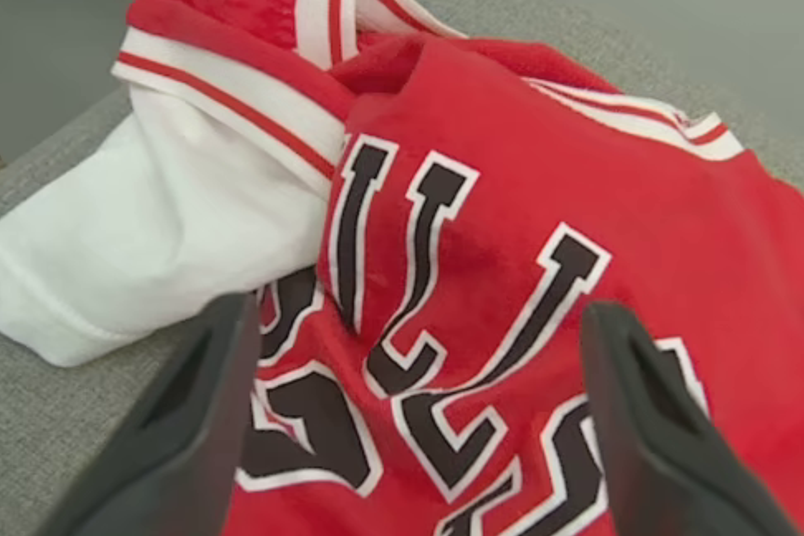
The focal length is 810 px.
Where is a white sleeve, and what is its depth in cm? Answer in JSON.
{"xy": [179, 219], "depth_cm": 19.6}
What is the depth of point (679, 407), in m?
0.085
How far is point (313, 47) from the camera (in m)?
0.213
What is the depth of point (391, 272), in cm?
17.8
